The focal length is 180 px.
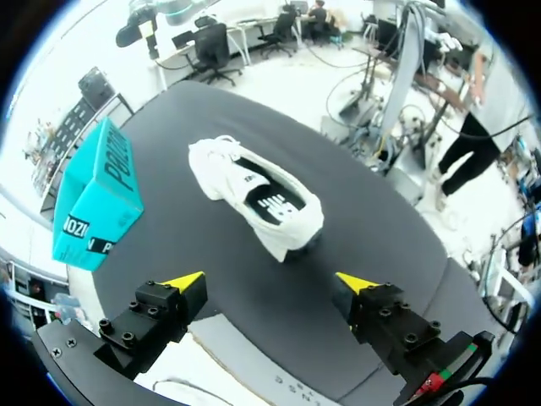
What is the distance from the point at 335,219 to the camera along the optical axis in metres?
0.28

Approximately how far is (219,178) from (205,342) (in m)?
0.21

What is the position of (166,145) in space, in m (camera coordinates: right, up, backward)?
(-0.301, 0.180, -0.422)

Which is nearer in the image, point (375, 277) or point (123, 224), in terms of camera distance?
point (375, 277)

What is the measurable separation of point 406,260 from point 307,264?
0.18 meters

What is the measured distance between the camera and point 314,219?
0.18 meters

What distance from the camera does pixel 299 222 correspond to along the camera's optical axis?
0.572ft

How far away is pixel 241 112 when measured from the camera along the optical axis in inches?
16.76

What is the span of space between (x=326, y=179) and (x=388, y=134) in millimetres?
917

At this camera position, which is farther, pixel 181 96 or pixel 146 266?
pixel 181 96

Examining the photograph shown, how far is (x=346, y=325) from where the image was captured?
209 mm

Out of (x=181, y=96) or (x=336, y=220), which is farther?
(x=181, y=96)

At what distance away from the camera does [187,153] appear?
38.8cm

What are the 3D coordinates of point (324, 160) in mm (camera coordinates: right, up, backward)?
(102, 93, -329)

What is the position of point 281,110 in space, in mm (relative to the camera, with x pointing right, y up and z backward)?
(96, 950, -1551)

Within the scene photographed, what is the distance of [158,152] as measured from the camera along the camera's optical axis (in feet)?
1.36

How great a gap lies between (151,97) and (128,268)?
9.914 feet

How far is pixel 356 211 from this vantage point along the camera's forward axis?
0.28 m

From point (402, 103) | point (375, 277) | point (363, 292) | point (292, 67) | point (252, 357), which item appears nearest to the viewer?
point (363, 292)

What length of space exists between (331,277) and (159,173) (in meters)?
0.44

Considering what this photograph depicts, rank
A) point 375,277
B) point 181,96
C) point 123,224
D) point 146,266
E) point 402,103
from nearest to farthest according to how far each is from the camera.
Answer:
point 375,277 → point 146,266 → point 123,224 → point 181,96 → point 402,103

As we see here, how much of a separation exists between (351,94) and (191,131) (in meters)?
1.98

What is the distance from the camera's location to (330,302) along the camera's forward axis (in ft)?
0.75
